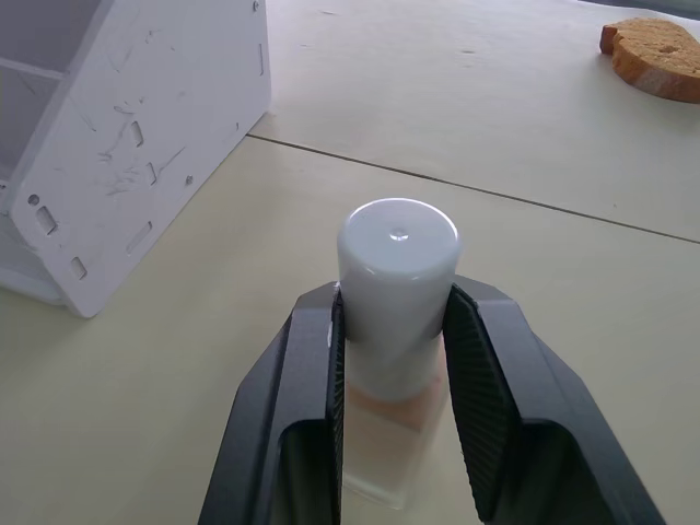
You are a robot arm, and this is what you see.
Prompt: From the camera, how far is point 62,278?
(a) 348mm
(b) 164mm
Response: b

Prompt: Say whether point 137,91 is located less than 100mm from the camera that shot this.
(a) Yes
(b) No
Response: b

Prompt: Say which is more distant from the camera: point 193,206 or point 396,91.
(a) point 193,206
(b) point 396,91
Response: b

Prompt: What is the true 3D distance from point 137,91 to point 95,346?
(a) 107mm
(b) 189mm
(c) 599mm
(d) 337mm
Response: a

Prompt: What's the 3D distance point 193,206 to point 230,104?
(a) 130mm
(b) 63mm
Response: b

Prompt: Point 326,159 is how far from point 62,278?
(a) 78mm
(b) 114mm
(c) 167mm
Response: c

